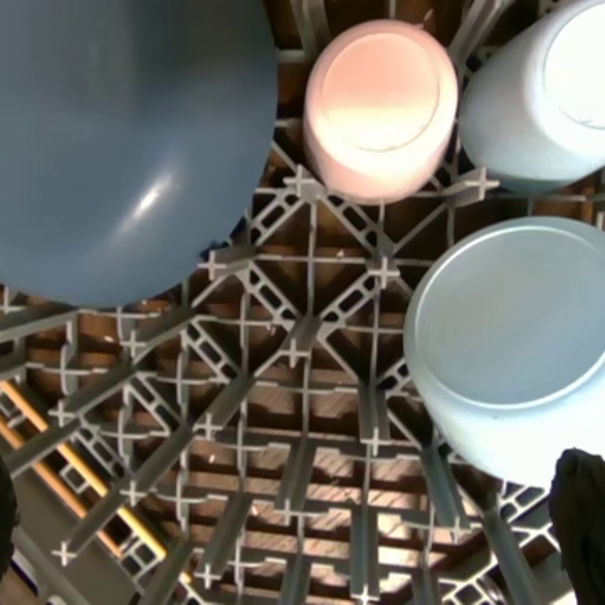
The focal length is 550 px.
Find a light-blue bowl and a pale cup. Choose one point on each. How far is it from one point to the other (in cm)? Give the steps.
Light-blue bowl: pixel (553, 343), depth: about 20.3 cm
Pale cup: pixel (377, 91), depth: about 20.7 cm
Offset across the image: about 11.6 cm
Depth offset = 20.7 - 20.3 = 0.4 cm
Total distance = sqrt(offset across the image^2 + depth offset^2) = sqrt(11.6^2 + 0.4^2) = 11.6 cm
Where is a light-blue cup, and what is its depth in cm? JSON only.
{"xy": [578, 84], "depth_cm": 19.3}
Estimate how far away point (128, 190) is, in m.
0.224
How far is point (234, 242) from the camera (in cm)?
32.3
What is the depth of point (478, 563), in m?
0.320
